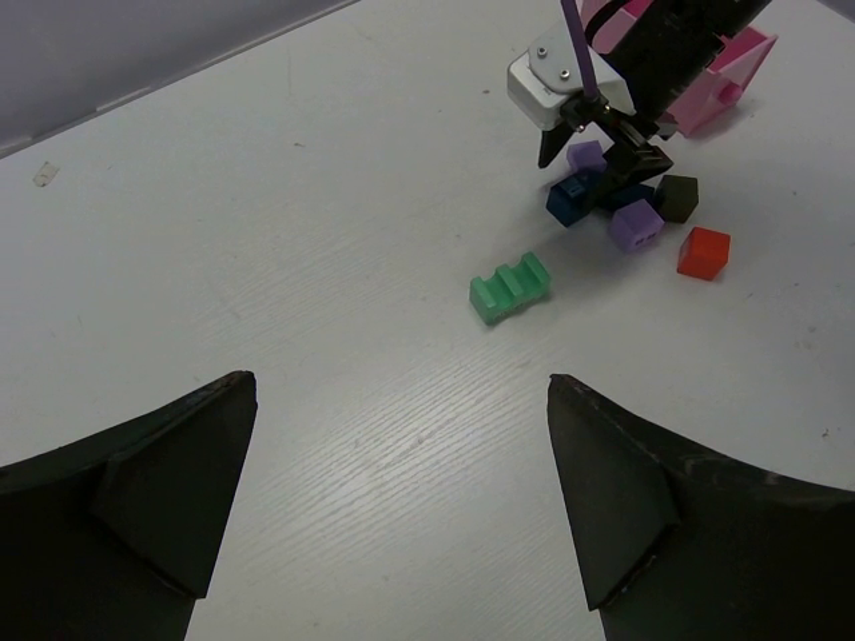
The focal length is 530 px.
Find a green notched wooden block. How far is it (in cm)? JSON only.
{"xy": [502, 294], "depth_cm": 42.7}
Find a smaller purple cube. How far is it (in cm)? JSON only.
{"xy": [636, 223], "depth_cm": 43.8}
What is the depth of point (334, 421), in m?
0.411
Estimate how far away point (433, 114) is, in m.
0.545
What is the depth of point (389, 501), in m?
0.383
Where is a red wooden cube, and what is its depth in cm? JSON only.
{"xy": [704, 253], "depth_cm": 42.2}
